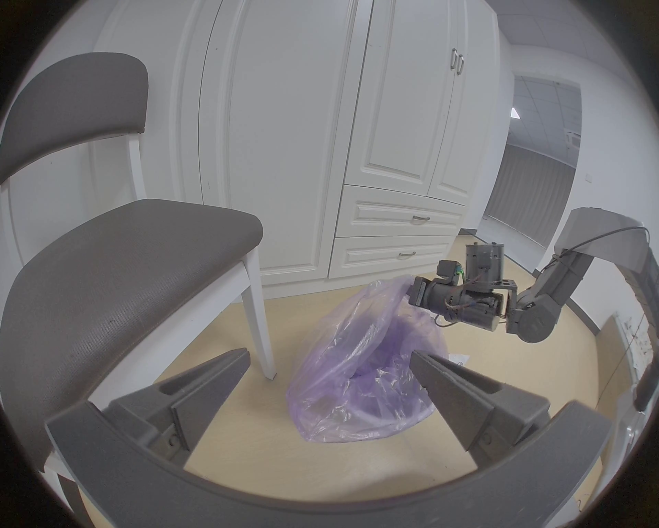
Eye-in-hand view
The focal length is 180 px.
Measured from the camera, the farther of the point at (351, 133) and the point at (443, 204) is the point at (443, 204).
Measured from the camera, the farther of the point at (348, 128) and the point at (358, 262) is the point at (358, 262).
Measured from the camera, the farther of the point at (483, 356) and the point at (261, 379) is the point at (483, 356).
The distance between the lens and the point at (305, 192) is 489 millimetres.
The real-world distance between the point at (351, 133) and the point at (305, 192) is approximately 216 millimetres.
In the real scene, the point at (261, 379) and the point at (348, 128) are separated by 735 millimetres, point to point.
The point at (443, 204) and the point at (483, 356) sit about 691 millimetres from each other.
